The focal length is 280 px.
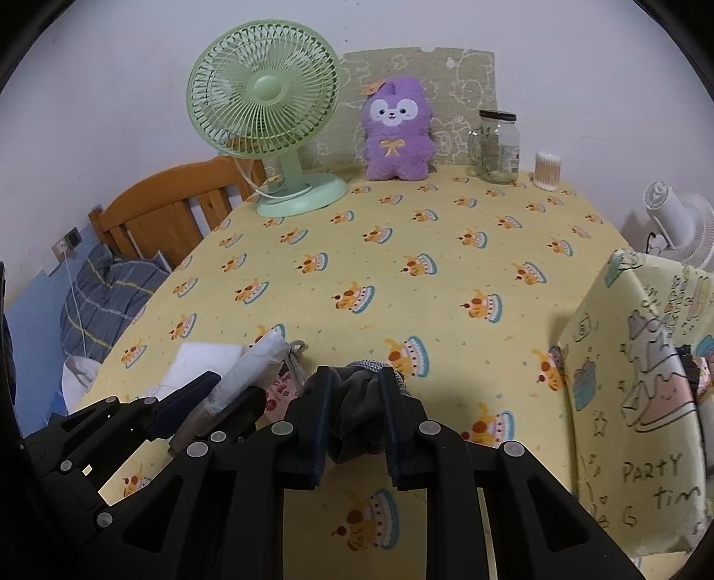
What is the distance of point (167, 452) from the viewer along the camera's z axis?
145 mm

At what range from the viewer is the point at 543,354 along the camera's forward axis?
0.171m

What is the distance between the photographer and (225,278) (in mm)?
313

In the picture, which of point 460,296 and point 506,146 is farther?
point 506,146

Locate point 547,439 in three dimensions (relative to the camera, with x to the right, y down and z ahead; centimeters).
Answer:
(12.0, 9.1, 12.3)

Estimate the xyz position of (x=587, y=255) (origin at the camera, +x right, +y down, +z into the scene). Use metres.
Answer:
(0.283, -0.047, 0.250)

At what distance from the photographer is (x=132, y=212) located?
733mm

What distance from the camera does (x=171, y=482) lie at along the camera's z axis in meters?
0.048

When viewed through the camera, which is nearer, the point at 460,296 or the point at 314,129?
the point at 460,296

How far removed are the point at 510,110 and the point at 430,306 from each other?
1.687 feet

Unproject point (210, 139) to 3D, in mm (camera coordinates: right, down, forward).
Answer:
(-197, -209, 298)

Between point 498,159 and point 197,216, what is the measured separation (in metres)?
0.806

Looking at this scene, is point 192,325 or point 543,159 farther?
point 543,159

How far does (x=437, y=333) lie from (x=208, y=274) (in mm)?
291

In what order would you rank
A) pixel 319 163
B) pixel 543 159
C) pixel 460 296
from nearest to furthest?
pixel 460 296 → pixel 543 159 → pixel 319 163

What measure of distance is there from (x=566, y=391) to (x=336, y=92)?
17.20 inches

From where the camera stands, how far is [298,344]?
0.211 meters

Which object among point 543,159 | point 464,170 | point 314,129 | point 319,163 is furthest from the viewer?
point 319,163

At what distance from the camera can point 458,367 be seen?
17.9 centimetres

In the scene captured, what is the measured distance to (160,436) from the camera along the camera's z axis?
0.307 feet

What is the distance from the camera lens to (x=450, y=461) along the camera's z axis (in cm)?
6.0

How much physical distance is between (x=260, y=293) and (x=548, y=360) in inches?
10.72

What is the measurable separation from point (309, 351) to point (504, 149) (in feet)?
1.519
